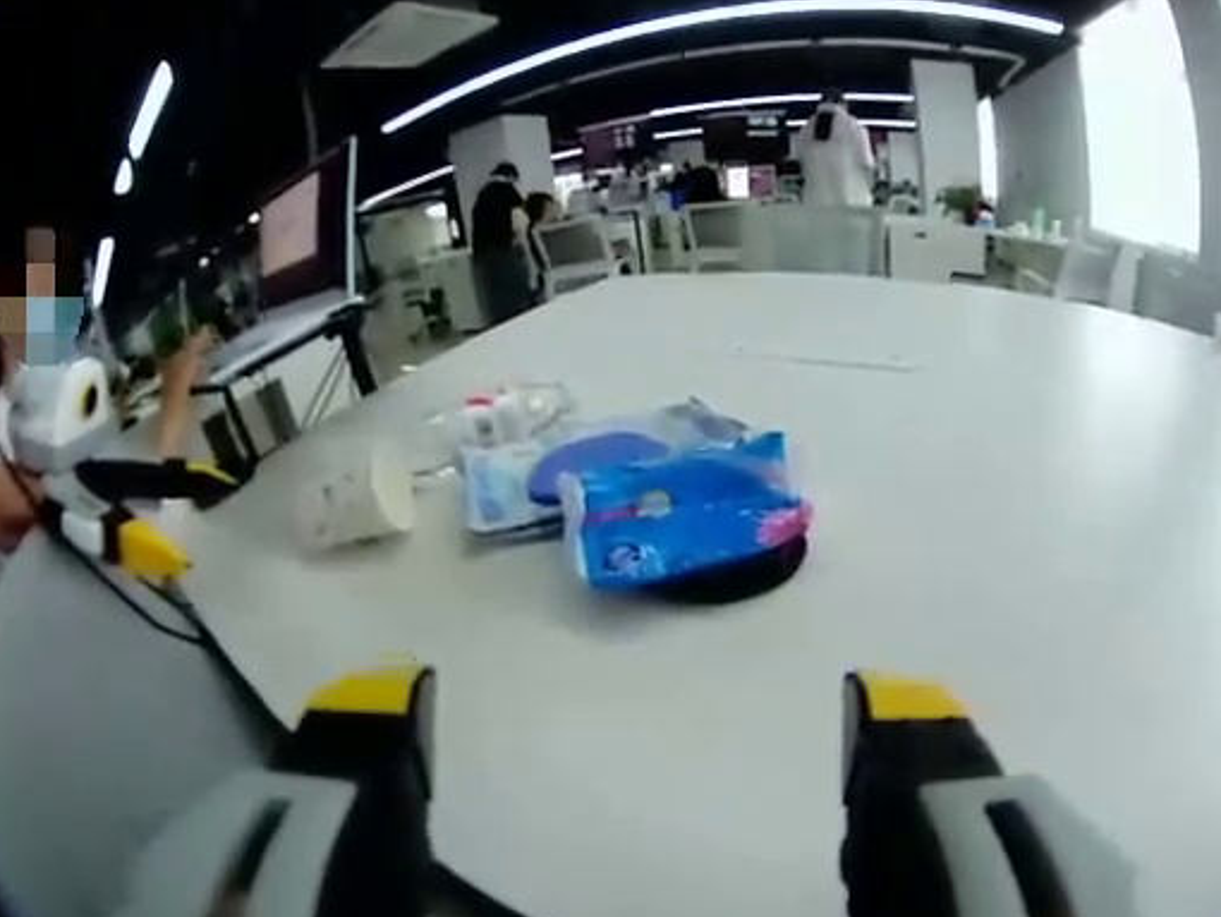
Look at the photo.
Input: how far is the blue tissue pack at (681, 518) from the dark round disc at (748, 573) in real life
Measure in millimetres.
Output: 48 mm
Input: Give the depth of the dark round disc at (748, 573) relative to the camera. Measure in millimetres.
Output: Roughly 261 mm.
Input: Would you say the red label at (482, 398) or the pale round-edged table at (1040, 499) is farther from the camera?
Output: the red label
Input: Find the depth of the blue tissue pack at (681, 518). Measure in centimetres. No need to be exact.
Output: Depth: 28 cm.
